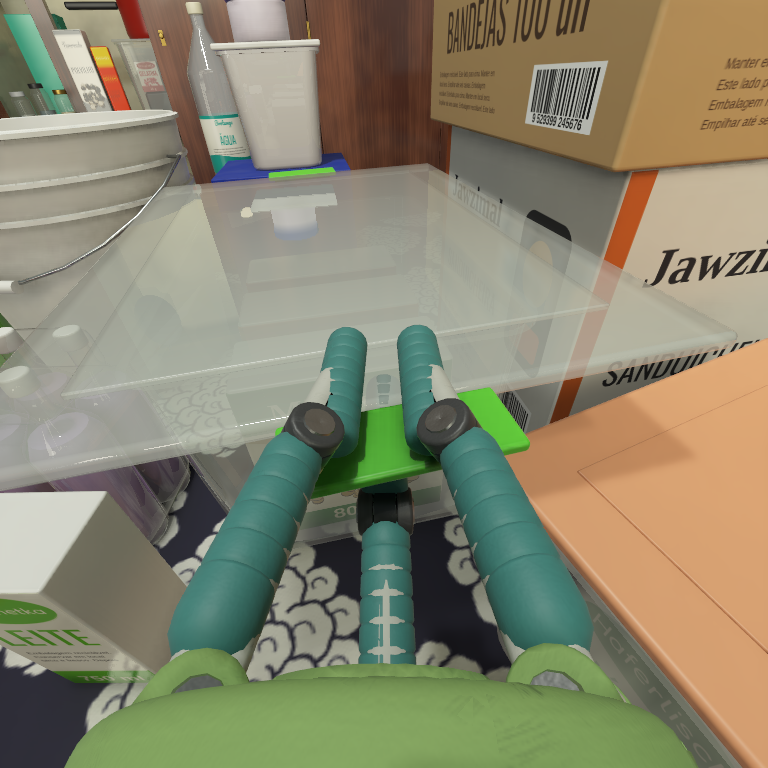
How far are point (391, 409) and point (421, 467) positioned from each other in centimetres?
2.3

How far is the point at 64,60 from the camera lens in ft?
4.49

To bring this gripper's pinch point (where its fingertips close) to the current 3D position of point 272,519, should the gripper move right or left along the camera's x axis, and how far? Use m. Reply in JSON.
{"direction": "left", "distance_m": 0.020}

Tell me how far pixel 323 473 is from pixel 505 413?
0.06 meters

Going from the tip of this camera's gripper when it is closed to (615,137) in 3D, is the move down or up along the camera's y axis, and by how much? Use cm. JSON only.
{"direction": "up", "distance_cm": 12.9}

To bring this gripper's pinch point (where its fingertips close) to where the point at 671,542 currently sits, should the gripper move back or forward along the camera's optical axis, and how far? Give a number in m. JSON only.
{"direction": "forward", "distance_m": 0.025}

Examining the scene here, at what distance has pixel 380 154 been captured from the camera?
1745mm

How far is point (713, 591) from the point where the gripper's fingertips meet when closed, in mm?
146

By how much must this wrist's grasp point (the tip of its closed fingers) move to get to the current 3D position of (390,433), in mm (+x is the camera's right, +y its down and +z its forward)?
(2, 17, -20)

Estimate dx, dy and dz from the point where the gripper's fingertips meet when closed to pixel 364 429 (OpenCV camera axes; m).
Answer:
(-0.005, 0.016, -0.019)

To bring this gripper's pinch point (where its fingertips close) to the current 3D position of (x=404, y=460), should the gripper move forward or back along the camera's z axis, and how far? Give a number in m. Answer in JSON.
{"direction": "back", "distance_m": 0.028}

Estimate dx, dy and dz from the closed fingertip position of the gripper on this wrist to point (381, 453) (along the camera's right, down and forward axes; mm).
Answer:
(0, 22, -26)

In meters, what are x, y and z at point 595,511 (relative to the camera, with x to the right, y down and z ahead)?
(0.094, 0.056, 0.168)

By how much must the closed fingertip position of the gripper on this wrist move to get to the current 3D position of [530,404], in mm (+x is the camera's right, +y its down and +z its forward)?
(143, 22, 239)

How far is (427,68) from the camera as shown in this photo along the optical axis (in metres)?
1.61

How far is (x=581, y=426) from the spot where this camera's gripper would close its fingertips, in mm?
136

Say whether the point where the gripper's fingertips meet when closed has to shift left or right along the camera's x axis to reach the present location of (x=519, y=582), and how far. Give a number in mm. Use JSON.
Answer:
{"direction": "right", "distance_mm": 21}

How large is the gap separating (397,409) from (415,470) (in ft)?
0.07

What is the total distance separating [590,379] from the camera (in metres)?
0.32

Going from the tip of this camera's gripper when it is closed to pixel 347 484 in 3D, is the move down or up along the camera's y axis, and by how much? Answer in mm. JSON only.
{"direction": "down", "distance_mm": 28}
